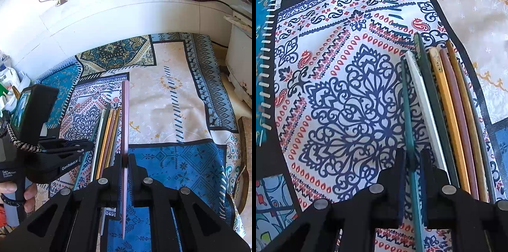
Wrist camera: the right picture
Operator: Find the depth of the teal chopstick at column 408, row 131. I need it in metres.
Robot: Approx. 0.126m
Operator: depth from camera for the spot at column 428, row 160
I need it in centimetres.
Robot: Approx. 10.4cm
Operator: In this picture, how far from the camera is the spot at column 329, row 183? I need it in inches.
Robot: Approx. 5.1in
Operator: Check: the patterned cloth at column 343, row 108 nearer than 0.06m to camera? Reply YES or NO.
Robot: NO
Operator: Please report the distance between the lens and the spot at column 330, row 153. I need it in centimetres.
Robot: Approx. 13.2cm
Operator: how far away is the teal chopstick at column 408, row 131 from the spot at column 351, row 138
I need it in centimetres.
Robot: Approx. 4.2cm
